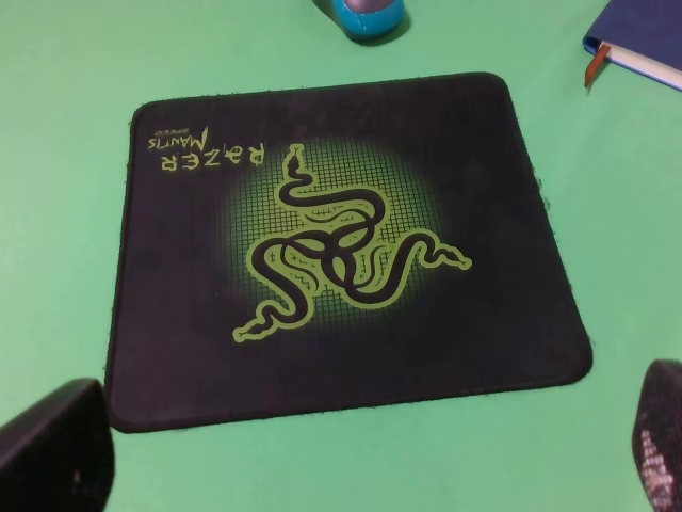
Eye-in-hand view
Query: How far should the hand move laterally to line up with the notebook at pixel 640,32?
(A) 20.8 centimeters left
(B) 20.8 centimeters right
Result: (B)
Query: From the camera's perspective on the wrist, up or down to point at the notebook at pixel 640,32?
(A) up
(B) down
Result: (A)
Query: How far must the end effector move forward until its tips are level with the notebook at pixel 640,32?
(A) 18.0 centimeters
(B) 38.7 centimeters
Result: (B)
